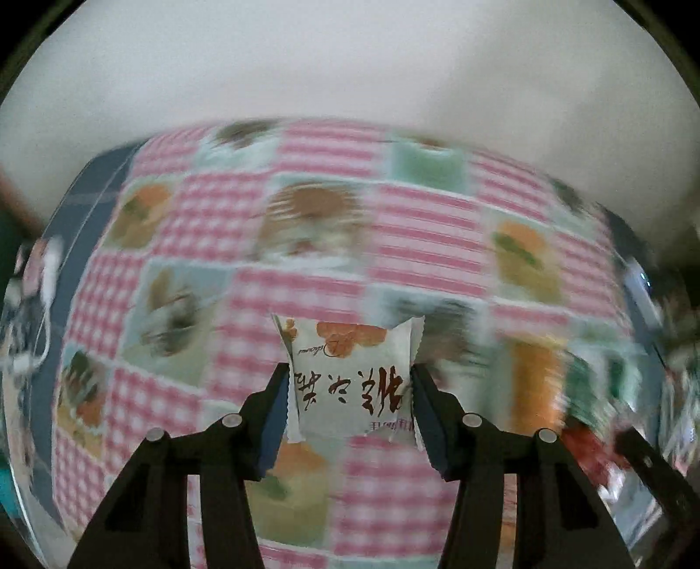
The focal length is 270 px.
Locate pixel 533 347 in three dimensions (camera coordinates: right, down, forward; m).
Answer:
(0.156, 0.039, 0.186)

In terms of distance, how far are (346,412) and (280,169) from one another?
276mm

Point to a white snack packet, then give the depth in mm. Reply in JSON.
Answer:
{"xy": [350, 372], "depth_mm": 120}

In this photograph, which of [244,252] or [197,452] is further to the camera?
[244,252]

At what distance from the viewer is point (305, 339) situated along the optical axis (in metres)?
0.13

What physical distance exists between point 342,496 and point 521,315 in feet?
0.79

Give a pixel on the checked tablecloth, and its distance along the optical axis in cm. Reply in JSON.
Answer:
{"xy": [421, 228], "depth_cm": 26.7}

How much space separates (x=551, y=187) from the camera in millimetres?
298

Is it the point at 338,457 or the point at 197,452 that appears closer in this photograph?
the point at 197,452

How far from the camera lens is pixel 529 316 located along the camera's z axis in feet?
0.78

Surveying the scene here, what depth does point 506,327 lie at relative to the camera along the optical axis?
23.2cm

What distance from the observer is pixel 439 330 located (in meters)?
0.23

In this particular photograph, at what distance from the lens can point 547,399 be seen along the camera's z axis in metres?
0.16

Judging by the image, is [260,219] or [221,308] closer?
[221,308]

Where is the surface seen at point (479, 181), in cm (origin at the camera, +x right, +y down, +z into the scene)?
(16.5, -15.1, 28.7)

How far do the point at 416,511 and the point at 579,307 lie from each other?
0.29 meters

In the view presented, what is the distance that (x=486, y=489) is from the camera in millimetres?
46

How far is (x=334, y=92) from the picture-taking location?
28.1 cm

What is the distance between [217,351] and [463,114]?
41.3 centimetres
